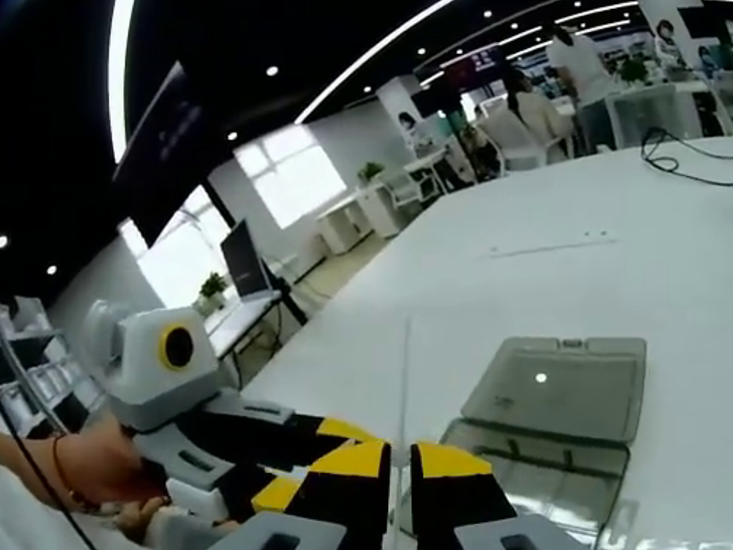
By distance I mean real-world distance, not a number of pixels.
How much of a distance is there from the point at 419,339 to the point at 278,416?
0.339 metres

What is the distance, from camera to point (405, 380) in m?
0.414

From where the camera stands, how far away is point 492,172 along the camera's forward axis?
348.2cm

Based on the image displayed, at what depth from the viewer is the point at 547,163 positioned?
1.708 metres

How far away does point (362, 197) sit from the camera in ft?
13.626

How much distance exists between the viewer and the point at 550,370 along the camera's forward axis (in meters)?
0.253

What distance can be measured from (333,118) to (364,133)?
72.7 centimetres

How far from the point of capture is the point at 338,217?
500.1 cm

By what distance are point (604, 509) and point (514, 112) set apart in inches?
84.74

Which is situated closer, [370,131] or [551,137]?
[551,137]

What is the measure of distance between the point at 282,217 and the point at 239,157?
4.503 feet

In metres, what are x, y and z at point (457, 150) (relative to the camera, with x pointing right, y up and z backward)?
(1.159, 1.681, -3.739)

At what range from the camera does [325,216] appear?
4.922 m

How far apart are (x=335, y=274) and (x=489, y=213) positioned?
11.768 ft

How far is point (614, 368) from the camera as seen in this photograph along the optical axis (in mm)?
204

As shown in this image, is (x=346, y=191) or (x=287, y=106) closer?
(x=287, y=106)

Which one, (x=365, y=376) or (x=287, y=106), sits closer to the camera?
(x=365, y=376)

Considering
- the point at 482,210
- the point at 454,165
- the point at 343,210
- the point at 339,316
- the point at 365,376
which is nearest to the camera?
the point at 365,376

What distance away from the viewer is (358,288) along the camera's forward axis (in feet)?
2.825

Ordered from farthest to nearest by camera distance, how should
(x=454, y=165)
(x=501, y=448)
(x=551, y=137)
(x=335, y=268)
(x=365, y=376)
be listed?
(x=335, y=268)
(x=454, y=165)
(x=551, y=137)
(x=365, y=376)
(x=501, y=448)

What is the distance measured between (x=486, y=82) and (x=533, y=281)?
2524mm

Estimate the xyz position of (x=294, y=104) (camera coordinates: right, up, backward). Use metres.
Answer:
(-1.371, 3.115, -4.893)

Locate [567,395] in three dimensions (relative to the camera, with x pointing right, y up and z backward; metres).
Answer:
(0.179, -0.105, -0.217)
